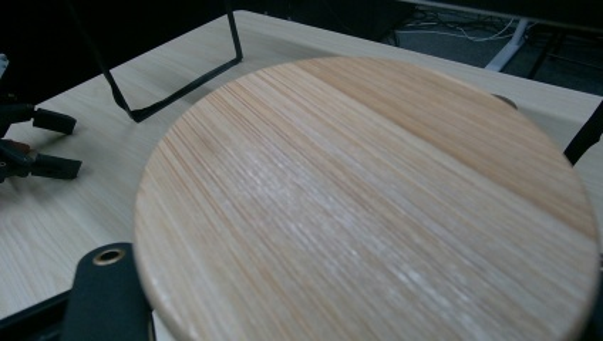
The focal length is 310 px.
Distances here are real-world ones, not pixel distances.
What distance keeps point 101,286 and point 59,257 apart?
279 mm

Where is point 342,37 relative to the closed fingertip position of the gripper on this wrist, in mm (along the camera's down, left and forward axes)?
(-246, -65, 434)

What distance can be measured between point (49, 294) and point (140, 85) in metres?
0.33

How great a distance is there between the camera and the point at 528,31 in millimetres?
1677

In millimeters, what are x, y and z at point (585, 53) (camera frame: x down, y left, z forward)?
(-623, -1504, 1620)

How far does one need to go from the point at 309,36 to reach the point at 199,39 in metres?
0.21

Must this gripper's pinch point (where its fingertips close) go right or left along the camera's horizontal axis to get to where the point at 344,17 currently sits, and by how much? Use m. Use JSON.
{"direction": "right", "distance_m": 0.245}

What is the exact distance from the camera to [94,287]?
6.8cm

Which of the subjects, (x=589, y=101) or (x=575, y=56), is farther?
(x=575, y=56)

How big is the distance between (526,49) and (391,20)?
76.0 cm

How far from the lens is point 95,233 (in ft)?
0.96

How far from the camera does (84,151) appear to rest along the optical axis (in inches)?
14.91

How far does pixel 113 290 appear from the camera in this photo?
0.07 meters

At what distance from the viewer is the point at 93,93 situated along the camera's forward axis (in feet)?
1.55

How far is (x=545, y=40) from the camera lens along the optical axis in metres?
1.71

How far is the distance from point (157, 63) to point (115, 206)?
1.022 ft

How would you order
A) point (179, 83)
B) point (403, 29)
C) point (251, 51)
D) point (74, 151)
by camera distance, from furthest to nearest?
point (403, 29) → point (251, 51) → point (179, 83) → point (74, 151)

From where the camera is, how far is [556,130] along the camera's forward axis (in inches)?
13.79

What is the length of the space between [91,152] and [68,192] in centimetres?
6.3

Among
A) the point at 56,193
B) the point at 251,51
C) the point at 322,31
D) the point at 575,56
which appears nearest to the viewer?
the point at 56,193

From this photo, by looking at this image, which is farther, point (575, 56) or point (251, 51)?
point (575, 56)

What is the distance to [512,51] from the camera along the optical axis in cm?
164.8

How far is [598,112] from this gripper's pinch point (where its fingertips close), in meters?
0.28

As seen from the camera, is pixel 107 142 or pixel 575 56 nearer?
pixel 107 142

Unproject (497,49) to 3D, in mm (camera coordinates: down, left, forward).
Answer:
(-685, -1101, 1711)

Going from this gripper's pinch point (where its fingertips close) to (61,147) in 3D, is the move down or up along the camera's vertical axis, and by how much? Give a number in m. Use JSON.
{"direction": "up", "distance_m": 0.039}

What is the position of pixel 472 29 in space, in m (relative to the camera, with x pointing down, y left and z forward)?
(-0.881, -1.069, 1.895)
